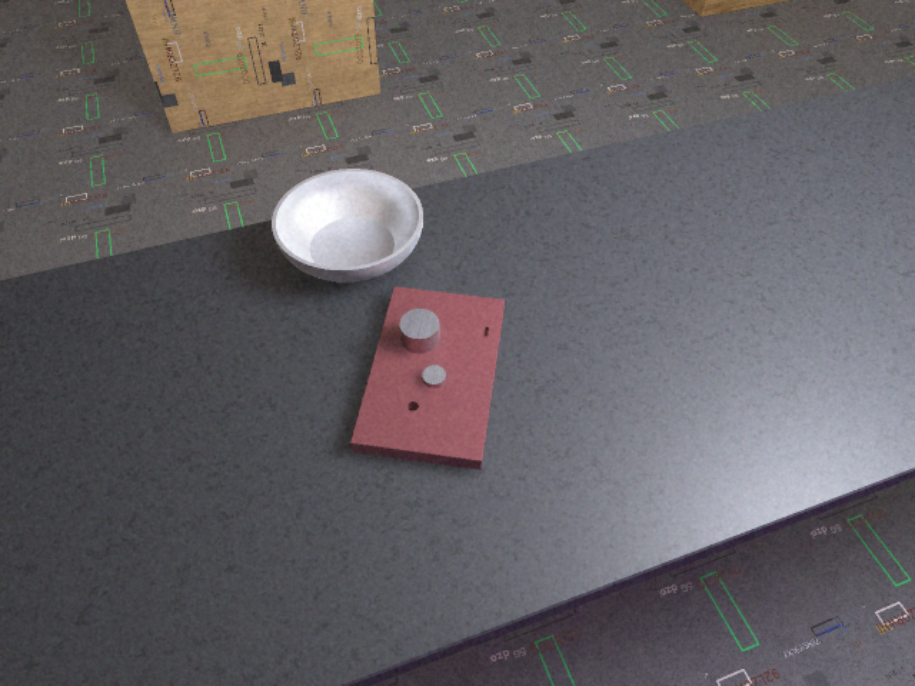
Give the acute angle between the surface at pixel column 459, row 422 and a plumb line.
about 90°

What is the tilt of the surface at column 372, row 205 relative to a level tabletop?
about 42°

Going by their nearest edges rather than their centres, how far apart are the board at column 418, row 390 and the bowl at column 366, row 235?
about 2 cm

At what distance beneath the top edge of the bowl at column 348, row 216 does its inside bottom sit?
about 5 cm

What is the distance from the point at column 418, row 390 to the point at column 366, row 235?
about 25 cm

